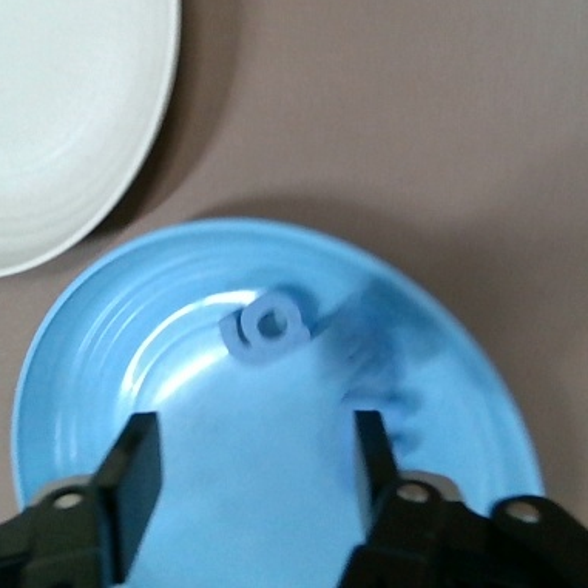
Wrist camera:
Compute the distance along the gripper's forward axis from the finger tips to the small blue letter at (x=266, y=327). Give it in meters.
around 0.056 m

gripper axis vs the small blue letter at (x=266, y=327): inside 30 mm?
yes

